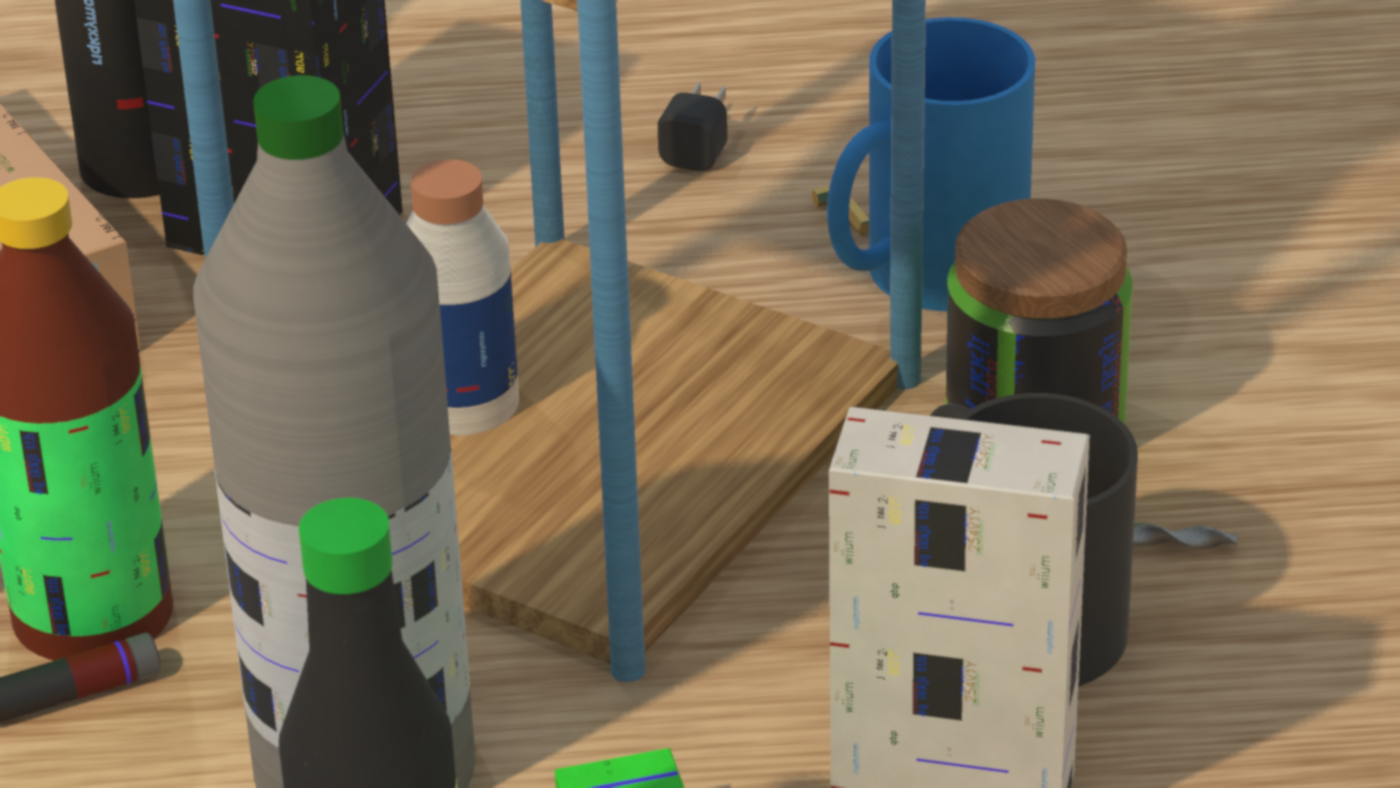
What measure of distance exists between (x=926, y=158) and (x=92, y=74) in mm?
402

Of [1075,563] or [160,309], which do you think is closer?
[1075,563]

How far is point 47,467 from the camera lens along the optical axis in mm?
1522

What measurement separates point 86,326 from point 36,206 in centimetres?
5.2

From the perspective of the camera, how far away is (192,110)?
152.2 cm

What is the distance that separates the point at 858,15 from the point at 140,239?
15.56 inches

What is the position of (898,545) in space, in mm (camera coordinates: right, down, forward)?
(73, 56, 1417)

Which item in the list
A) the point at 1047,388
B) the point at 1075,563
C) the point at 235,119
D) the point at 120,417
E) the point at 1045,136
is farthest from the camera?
the point at 1045,136

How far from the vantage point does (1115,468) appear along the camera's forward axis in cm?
155.4

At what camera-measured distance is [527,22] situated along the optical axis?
5.660ft

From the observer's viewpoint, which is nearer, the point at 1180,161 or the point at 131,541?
the point at 131,541

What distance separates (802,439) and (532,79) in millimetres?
214

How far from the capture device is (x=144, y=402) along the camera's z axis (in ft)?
5.071

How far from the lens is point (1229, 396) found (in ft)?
5.612

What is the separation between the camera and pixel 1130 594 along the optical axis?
61.71 inches

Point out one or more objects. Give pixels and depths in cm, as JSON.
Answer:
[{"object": "jar", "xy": [1039, 306], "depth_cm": 161.2}, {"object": "bottle", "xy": [72, 442], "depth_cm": 151.7}]

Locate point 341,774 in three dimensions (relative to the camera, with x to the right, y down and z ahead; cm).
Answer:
(-12.2, 12.9, 131.1)

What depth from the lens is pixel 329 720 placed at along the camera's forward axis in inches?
51.43
